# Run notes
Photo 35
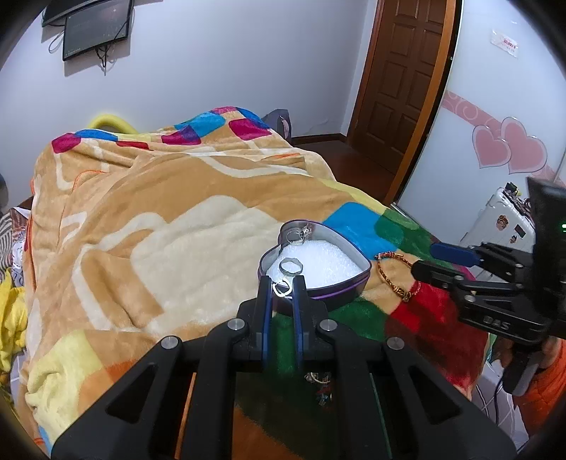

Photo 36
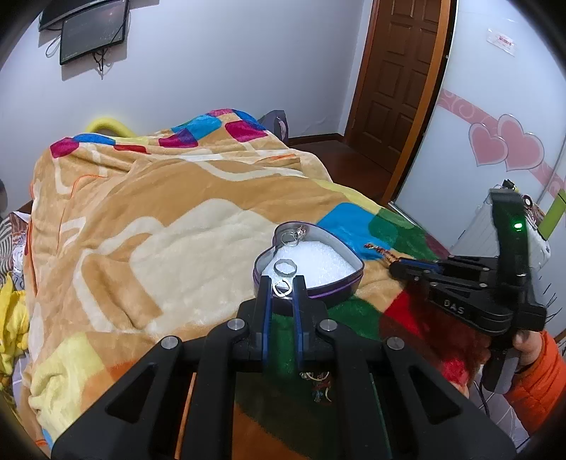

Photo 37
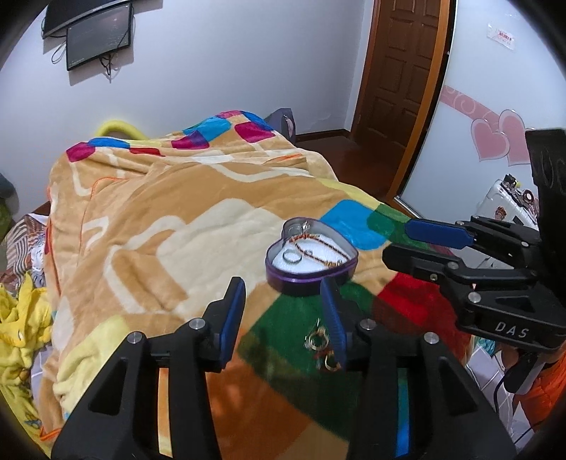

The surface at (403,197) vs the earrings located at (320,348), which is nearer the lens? The earrings located at (320,348).
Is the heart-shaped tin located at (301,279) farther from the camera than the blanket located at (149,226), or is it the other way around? The blanket.
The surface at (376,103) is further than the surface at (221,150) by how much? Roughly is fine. About 40 inches.
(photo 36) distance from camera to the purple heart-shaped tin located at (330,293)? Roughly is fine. About 7 inches.
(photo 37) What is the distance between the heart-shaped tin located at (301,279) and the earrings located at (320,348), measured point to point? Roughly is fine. About 3 inches.
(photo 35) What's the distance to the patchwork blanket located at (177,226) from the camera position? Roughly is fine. About 9 inches.
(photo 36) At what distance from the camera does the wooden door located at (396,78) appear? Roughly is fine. About 51 inches.
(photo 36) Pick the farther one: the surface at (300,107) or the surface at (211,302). The surface at (300,107).
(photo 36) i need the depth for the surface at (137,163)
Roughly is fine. About 14 inches.
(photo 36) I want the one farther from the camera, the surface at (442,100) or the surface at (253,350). The surface at (442,100).
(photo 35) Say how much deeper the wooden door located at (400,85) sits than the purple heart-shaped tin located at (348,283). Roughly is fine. About 45 inches.
